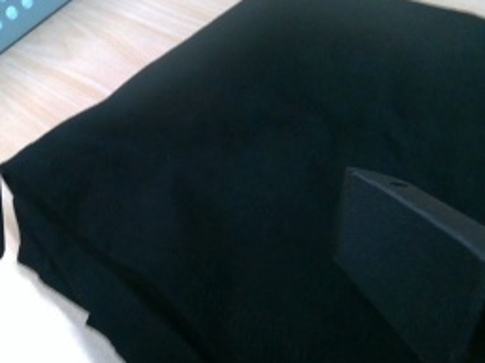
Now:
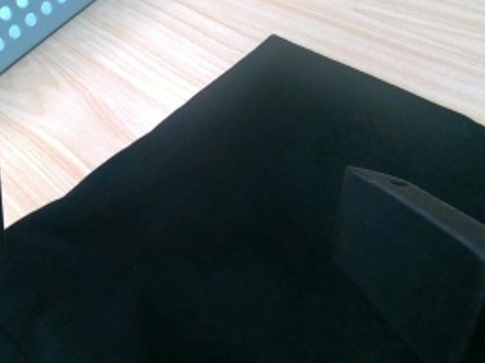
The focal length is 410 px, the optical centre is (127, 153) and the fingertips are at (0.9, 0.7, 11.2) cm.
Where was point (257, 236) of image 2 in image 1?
[281, 119]
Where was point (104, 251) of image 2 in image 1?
[138, 140]
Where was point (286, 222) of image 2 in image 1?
[307, 105]
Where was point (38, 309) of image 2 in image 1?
[81, 190]
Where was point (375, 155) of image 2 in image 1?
[385, 49]
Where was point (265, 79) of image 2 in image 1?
[272, 7]
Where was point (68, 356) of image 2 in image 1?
[112, 226]
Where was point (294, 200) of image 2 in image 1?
[312, 88]
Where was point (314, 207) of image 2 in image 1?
[332, 92]
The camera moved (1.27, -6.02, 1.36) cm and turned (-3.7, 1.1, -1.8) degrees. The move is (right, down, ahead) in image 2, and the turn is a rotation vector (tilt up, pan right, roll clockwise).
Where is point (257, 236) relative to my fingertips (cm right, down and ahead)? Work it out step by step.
Match in image 1: (281, 119)
Lens distortion: small
Without the rotation = (281, 119) rotated by (3.7, -1.1, 1.8) degrees = (275, 97)
Parallax in y = 97 - 236 = -139 px
Pixels from centre = 97 - 153 = -56 px
Depth = (focal length * move down - pixels from centre * move ahead) / parallax = (410 * (-6.02) - (-56) * 1.36) / (-139) = (-2468.2 - (-76.16)) / (-139) = -2392.04 / (-139) = 17.2 cm
Right of the camera = (x - centre x) * depth / focal length = (257 - 127) * 17.2 / 410 = 5.5 cm
Down from the camera = (y - centre y) * depth / focal length = (236 - 153) * 17.2 / 410 = 3.5 cm
From the fingertips = (right, down, depth) - fingertips = (5.5, 3.5, 17.2) - (0.9, 0.7, 11.2) = (4.6, 2.8, 6.0) cm
Between the fingers? no
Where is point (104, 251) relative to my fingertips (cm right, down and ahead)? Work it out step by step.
Match in image 1: (138, 140)
Lens distortion: small
Without the rotation = (138, 140) rotated by (3.7, -1.1, 1.8) degrees = (131, 114)
Parallax in y = 114 - 251 = -137 px
Pixels from centre = 114 - 153 = -39 px
Depth = (focal length * move down - pixels from centre * move ahead) / parallax = (410 * (-6.02) - (-39) * 1.36) / (-137) = (-2468.2 - (-53.04)) / (-137) = -2415.16 / (-137) = 17.6 cm
Right of the camera = (x - centre x) * depth / focal length = (104 - 127) * 17.6 / 410 = -1.0 cm
Down from the camera = (y - centre y) * depth / focal length = (251 - 153) * 17.6 / 410 = 4.2 cm
From the fingertips = (right, down, depth) - fingertips = (-1.0, 4.2, 17.6) - (0.9, 0.7, 11.2) = (-1.9, 3.5, 6.4) cm
Between the fingers? no
